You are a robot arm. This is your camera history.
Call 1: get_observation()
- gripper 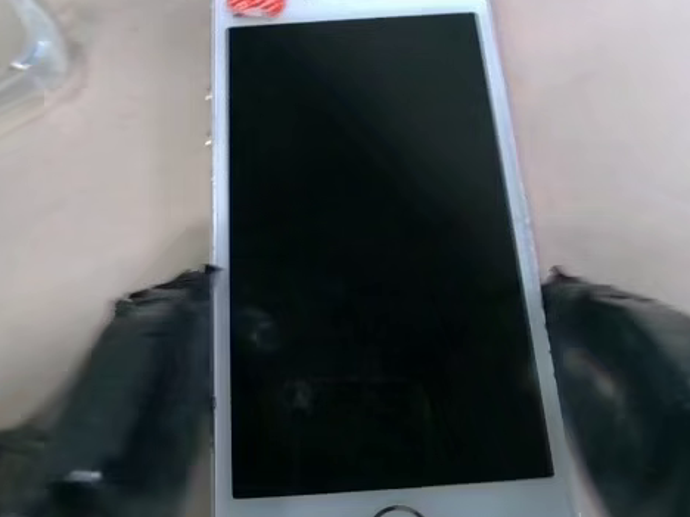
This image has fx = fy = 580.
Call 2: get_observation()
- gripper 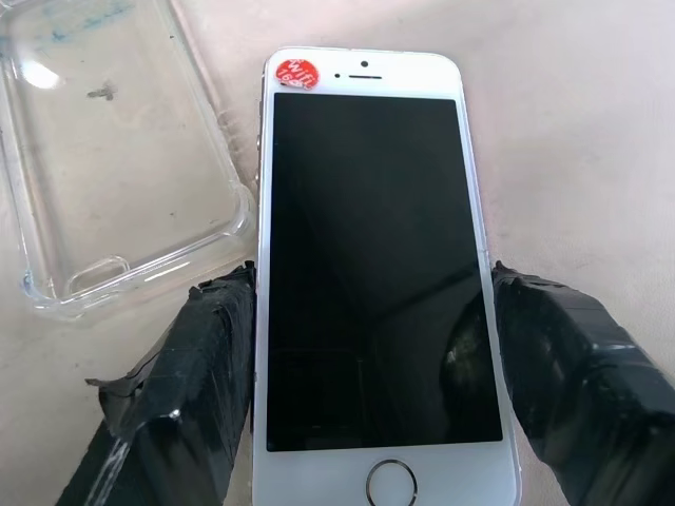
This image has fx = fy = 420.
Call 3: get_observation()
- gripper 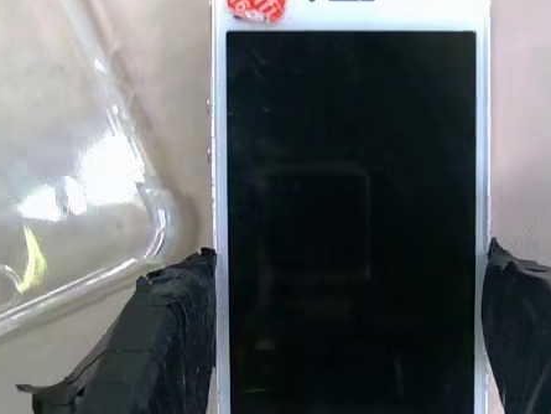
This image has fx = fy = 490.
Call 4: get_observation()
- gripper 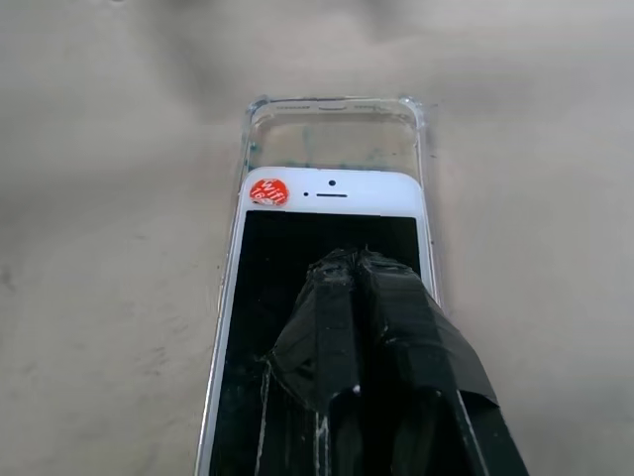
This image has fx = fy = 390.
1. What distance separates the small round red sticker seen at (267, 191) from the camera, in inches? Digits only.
4.7
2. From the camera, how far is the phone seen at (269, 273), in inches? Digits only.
4.3
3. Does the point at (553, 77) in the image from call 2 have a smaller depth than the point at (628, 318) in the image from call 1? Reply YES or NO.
NO
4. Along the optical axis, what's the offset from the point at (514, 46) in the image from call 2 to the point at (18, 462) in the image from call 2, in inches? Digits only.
-1.7
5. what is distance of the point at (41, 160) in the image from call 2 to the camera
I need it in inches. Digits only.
4.8
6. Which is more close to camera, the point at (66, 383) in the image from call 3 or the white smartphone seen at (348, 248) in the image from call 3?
point at (66, 383) in the image from call 3
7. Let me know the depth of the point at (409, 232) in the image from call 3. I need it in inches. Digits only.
3.7
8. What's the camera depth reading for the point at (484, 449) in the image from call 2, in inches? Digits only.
3.4
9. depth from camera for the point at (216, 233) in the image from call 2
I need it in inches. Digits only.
4.4
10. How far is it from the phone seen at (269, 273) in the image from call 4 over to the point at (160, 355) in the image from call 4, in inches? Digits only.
1.4
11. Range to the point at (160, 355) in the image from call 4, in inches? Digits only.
4.1
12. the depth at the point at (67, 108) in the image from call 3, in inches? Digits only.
4.3
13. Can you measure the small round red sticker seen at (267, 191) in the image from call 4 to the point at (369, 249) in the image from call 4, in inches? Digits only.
1.4
